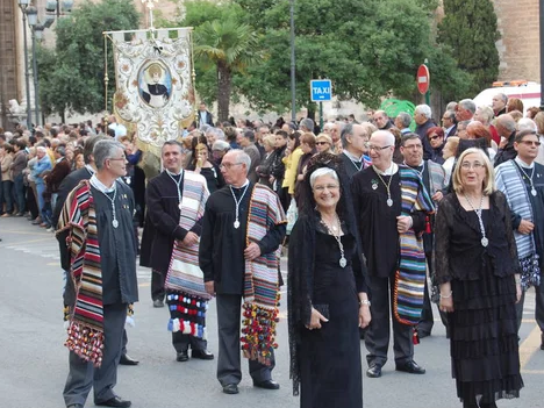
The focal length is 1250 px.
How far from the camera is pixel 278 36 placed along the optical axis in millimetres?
34864

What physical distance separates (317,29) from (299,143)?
62.1 ft

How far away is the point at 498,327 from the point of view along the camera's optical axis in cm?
859

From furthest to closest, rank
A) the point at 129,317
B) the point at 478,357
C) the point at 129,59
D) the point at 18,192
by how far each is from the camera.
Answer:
1. the point at 18,192
2. the point at 129,59
3. the point at 129,317
4. the point at 478,357

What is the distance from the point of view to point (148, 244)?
1246 centimetres

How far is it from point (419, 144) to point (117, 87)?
776 centimetres

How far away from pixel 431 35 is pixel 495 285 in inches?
1277

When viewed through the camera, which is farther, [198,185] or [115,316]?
[198,185]

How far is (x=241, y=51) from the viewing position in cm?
3250

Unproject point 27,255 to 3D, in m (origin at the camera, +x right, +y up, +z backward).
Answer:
(-4.18, -0.87, -21.35)

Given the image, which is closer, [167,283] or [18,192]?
[167,283]

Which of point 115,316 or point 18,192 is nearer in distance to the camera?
point 115,316

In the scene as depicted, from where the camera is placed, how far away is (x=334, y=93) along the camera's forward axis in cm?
3648

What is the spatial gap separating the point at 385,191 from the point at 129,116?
832cm

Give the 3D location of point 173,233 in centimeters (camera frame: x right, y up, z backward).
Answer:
(-90, -26, -1139)

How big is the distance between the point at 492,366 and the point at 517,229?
2.29 metres

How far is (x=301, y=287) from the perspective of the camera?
782cm

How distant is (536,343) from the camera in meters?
11.5

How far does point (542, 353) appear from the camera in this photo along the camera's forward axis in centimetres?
1106

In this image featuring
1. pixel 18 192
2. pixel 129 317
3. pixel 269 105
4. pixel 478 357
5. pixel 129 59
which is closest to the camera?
pixel 478 357

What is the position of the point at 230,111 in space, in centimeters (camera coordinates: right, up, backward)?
(-151, 341, -4573)

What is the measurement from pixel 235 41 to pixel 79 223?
23.5 m

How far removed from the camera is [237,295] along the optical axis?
1011 cm
